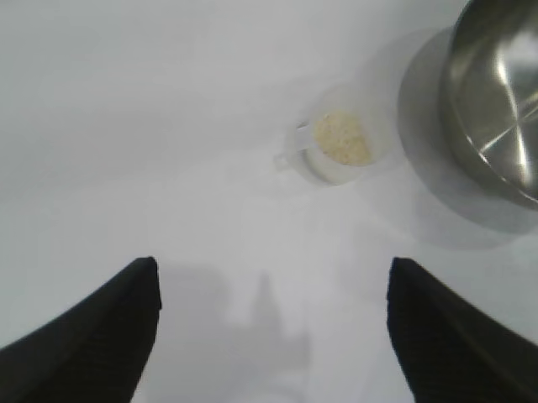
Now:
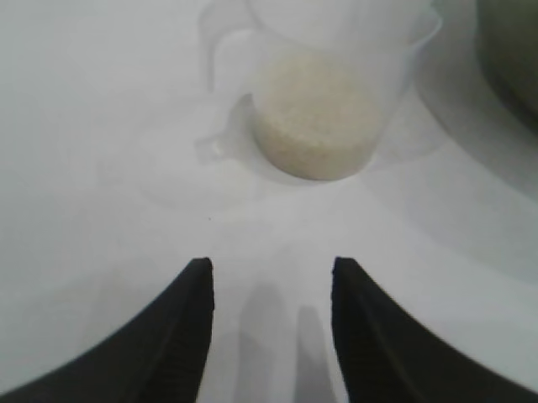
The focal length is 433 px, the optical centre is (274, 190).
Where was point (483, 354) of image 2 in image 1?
hidden
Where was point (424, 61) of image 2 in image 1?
[408, 99]
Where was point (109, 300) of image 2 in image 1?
[239, 241]
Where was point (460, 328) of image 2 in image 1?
[385, 262]
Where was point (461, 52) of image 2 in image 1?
[433, 91]
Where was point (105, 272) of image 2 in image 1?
[236, 228]
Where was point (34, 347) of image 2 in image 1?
[213, 259]
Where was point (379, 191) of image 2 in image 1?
[363, 192]
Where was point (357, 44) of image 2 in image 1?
[369, 82]
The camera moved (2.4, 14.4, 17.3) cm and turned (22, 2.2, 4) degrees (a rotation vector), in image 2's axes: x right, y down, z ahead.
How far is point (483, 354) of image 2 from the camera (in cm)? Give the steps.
Same point in image 1: hidden, so can't triangulate
Depth by eye ≈ 15.6 cm
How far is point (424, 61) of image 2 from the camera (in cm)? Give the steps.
Same point in image 1: (408, 99)
Lens distortion: small
With the camera's turn undone = (408, 99) rotated by (-22, -2.2, -4) degrees = (388, 259)
Shift in y = 259 - 61 = 198 px
Pixels from centre = 259 - 190 = 69 px
Depth = (focal length × move down - pixels from centre × move ahead) / shift = (433 × 14.4 - 69 × 17.3) / 198 = (6235.2 - 1193.7) / 198 = 5041.5 / 198 = 25.5 cm
